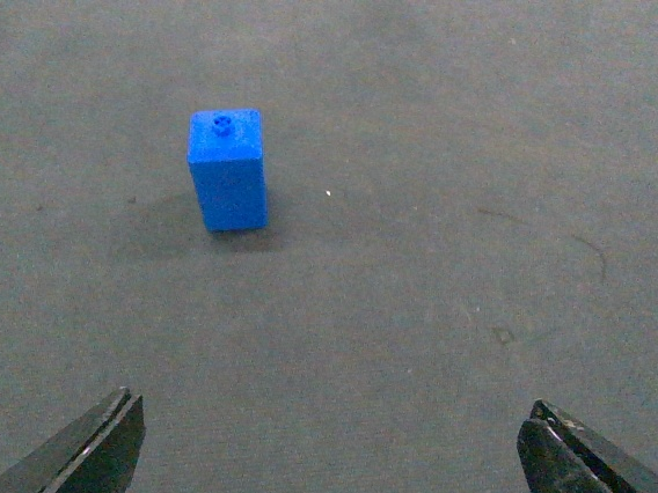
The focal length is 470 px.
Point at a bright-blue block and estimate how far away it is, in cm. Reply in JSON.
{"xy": [224, 156], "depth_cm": 29.2}
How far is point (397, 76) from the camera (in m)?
0.473
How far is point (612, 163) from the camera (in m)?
0.389
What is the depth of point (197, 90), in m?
0.463
